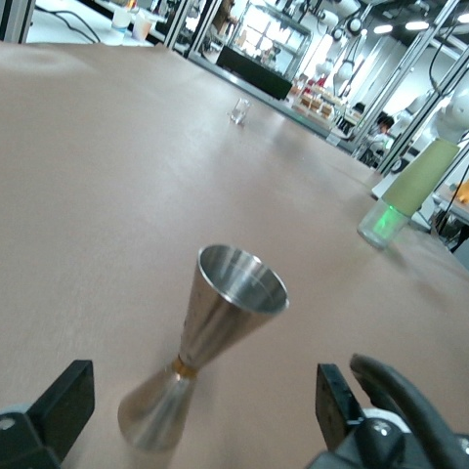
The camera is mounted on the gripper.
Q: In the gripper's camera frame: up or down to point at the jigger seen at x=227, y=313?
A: up
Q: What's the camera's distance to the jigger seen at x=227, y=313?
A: 16.2 cm
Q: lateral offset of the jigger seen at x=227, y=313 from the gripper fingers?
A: right by 1.0 cm
